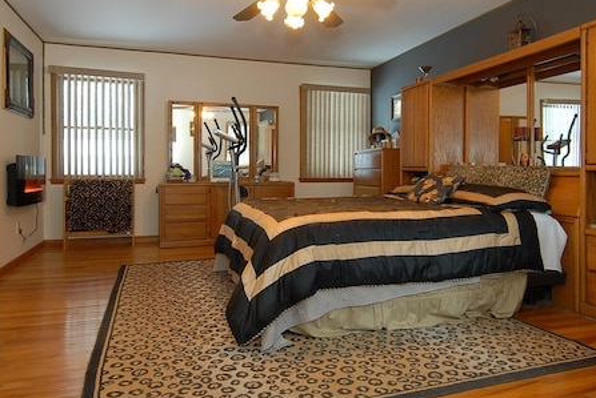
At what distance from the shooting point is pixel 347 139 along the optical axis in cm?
675

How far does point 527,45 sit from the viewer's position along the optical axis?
11.3 feet

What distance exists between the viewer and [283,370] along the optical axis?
2155 millimetres

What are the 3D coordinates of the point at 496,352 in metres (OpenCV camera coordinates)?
(1.08, 0.83, 2.41)

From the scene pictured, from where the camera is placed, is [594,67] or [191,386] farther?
[594,67]

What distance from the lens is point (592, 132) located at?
2945mm

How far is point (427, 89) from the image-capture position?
15.3 feet

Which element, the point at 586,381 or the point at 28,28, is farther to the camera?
the point at 28,28

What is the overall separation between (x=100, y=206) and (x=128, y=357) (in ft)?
11.5

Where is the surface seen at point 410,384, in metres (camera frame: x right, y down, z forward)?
(0.52, 0.85, 2.05)

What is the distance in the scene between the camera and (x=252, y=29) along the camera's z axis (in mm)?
4903

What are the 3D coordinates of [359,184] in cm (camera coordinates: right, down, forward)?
(84, -21, 592)

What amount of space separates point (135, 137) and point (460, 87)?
13.6ft

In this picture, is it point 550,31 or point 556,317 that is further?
point 550,31

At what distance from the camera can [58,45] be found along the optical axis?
542cm

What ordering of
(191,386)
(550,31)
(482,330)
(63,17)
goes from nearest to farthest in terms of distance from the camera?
(191,386) < (482,330) < (550,31) < (63,17)

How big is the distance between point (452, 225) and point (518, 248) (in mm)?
492

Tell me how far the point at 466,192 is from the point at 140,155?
4.22 m

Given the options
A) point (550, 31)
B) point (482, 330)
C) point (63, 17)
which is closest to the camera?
point (482, 330)

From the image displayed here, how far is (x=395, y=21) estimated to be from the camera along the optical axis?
4642mm

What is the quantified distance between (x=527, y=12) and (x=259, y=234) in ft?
10.8

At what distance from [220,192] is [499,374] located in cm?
415

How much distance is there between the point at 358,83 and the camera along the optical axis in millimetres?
6740
